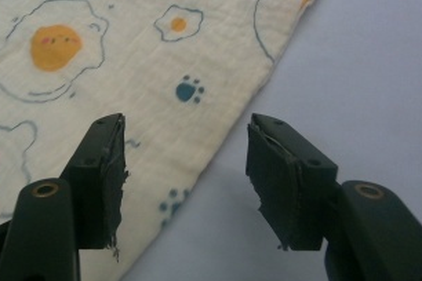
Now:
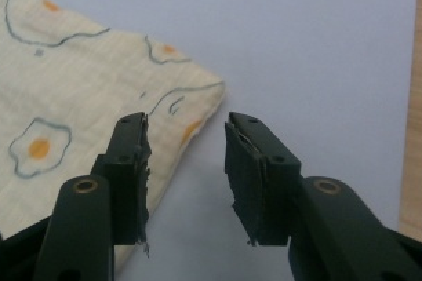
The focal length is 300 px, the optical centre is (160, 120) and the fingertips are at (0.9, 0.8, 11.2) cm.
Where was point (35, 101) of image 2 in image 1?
out of view
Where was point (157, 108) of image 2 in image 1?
out of view
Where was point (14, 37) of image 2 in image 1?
out of view
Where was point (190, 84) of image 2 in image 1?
out of view
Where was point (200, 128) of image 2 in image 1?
[311, 3]
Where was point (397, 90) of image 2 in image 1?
out of view
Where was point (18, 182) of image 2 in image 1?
[166, 44]
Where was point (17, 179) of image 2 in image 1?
[164, 43]
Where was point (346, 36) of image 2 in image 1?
out of view
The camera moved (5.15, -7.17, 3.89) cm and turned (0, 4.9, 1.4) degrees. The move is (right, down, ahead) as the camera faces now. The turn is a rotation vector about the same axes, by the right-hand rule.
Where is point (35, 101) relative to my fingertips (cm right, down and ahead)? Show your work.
In image 1: out of view, so can't triangulate
Depth ~ 15.7 cm
Right of the camera = (x - centre x) * depth / focal length = (35 - 160) * 15.7 / 300 = -6.5 cm
Down from the camera = (y - centre y) * depth / focal length = (101 - 120) * 15.7 / 300 = -1.0 cm
Offset = (right, down, depth) - fingertips = (-6.5, -1.0, 15.7) - (0.9, 0.8, 11.2) = (-7.4, -1.8, 4.5) cm
Between the fingers? no
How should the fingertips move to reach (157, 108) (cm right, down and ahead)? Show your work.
In image 1: out of view, so can't triangulate
Depth ~ 14.6 cm
Right of the camera = (x - centre x) * depth / focal length = (157 - 160) * 14.6 / 300 = -0.1 cm
Down from the camera = (y - centre y) * depth / focal length = (108 - 120) * 14.6 / 300 = -0.6 cm
Offset = (right, down, depth) - fingertips = (-0.1, -0.6, 14.6) - (0.9, 0.8, 11.2) = (-1.0, -1.4, 3.4) cm
Between the fingers? no
